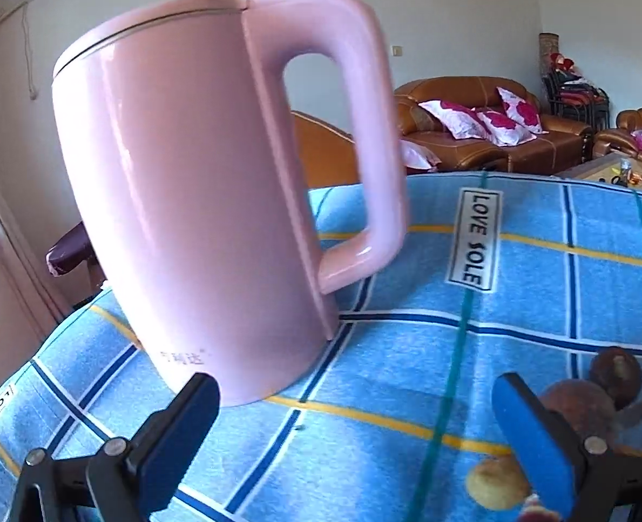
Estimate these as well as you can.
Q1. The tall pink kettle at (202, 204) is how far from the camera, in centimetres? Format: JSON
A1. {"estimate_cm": 14}

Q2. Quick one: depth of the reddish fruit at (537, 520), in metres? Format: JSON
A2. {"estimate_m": 0.07}

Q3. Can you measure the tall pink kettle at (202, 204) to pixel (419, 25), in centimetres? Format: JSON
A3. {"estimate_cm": 292}

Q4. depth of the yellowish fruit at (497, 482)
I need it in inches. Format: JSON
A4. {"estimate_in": 4}

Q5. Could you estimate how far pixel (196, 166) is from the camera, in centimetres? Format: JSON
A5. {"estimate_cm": 13}

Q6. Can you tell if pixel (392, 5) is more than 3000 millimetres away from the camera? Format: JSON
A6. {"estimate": false}

